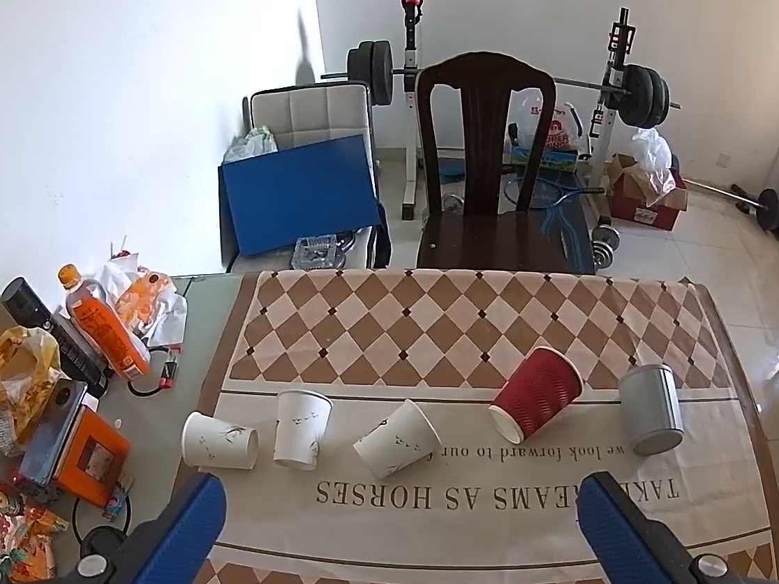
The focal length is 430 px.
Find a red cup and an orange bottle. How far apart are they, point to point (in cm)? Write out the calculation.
Red cup: at (544, 384), depth ~ 51.8 cm
Orange bottle: at (87, 306), depth ~ 49.8 cm
Offset across the image ~ 64.0 cm
Depth offset = 51.8 - 49.8 = 2.0 cm
Straight-line distance = sqrt(offset across the image**2 + depth offset**2) = sqrt(64.0**2 + 2.0**2) = 64.0 cm
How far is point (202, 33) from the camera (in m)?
0.834
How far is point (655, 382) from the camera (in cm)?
50.0
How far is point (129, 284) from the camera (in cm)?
69.6
